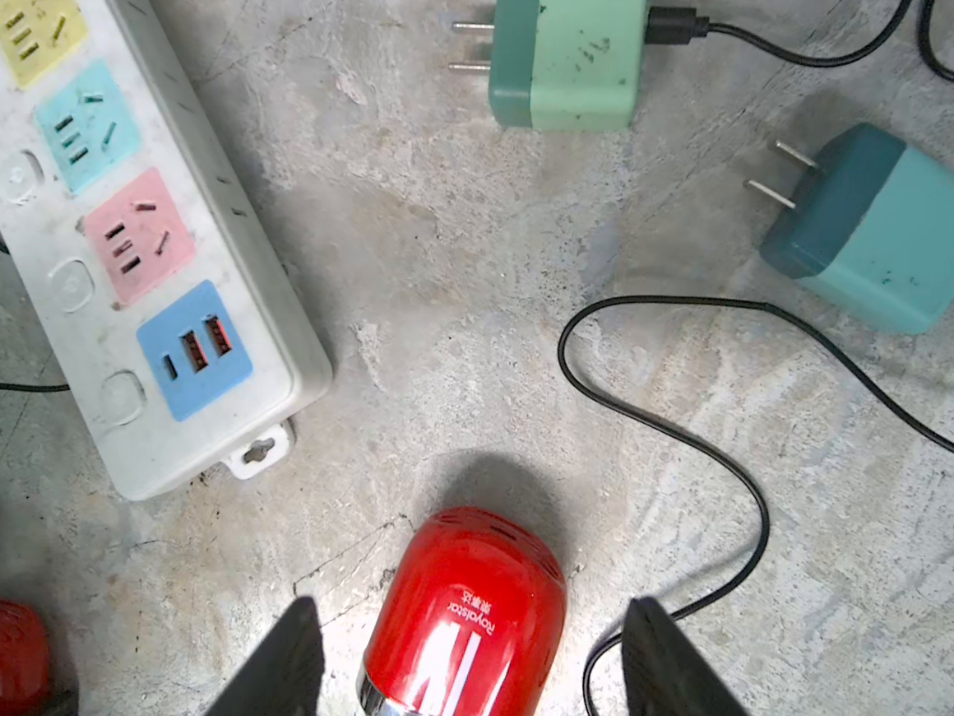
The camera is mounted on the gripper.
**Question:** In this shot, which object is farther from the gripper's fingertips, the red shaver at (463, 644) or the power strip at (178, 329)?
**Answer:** power strip

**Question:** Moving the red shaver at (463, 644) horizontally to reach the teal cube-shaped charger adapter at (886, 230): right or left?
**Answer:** right

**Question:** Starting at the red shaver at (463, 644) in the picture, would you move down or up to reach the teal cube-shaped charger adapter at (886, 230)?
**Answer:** up

